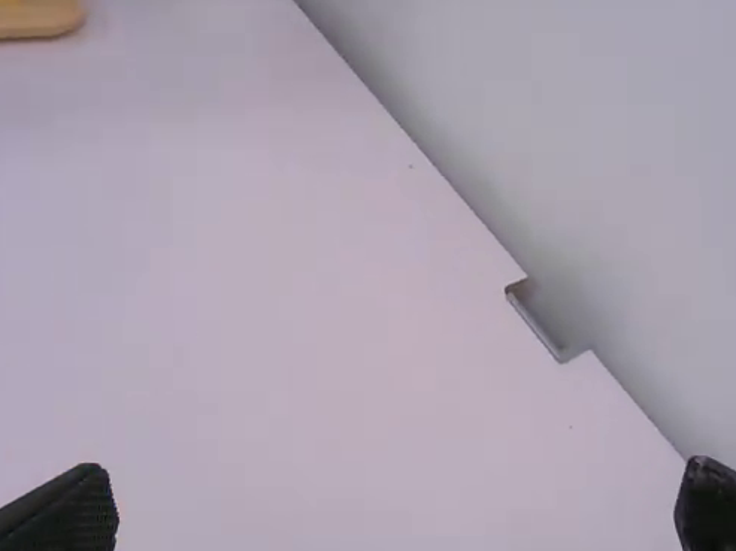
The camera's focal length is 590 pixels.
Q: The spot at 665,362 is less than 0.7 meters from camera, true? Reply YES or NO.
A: YES
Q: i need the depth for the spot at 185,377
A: I'd say 0.303 meters.
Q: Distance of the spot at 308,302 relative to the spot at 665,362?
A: It comes to 0.234 meters.
